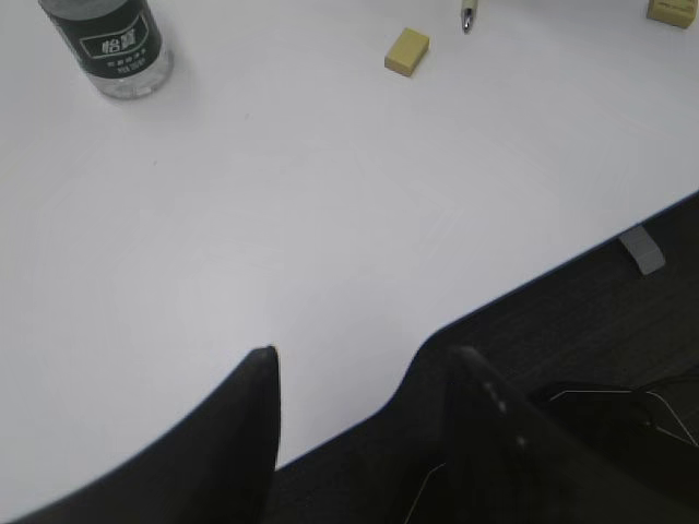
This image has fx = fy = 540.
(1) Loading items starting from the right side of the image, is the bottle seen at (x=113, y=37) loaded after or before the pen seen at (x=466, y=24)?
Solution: after
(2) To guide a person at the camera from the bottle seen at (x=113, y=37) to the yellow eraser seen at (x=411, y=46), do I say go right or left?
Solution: right
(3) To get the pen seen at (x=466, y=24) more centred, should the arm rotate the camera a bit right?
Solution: yes
